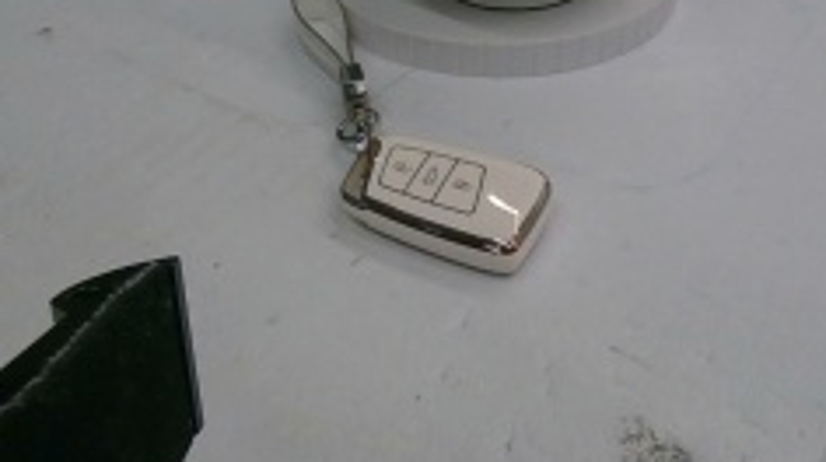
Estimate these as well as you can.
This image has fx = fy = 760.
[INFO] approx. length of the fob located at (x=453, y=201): 6 cm
